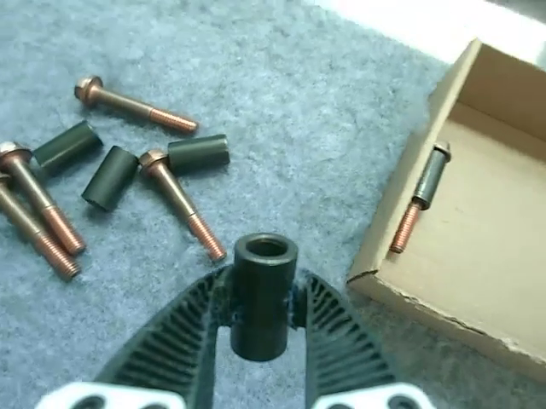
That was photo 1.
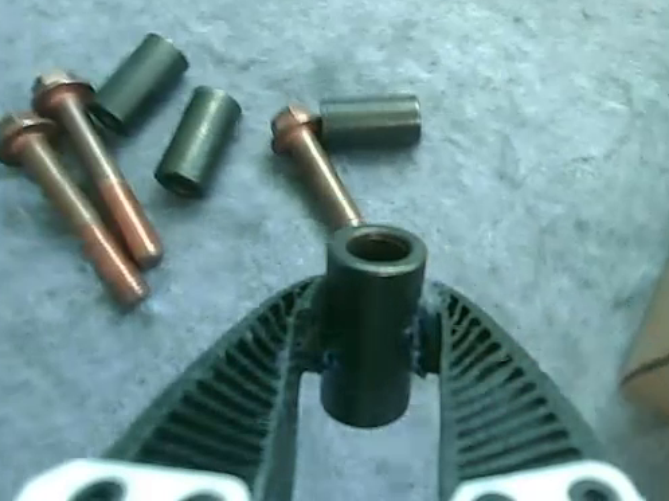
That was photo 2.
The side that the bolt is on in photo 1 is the left.
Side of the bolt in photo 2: left.
